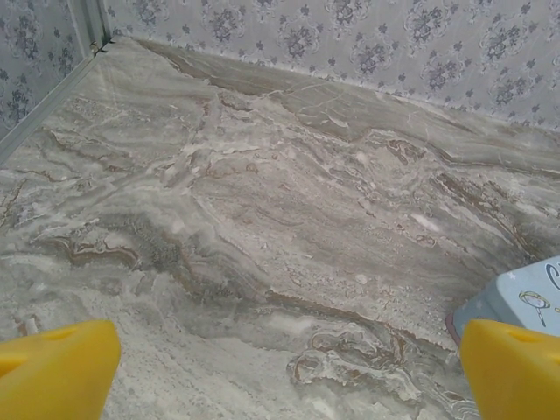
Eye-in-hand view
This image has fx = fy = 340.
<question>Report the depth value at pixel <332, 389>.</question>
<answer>10.0 in</answer>
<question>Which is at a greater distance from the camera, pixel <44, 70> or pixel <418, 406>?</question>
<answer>pixel <44, 70></answer>
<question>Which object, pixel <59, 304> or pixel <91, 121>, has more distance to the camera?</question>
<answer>pixel <91, 121></answer>
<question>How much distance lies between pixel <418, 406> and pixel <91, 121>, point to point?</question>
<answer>16.5 in</answer>
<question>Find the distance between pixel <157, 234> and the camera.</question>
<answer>12.1 in</answer>
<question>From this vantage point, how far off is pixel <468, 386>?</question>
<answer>10.8 in</answer>
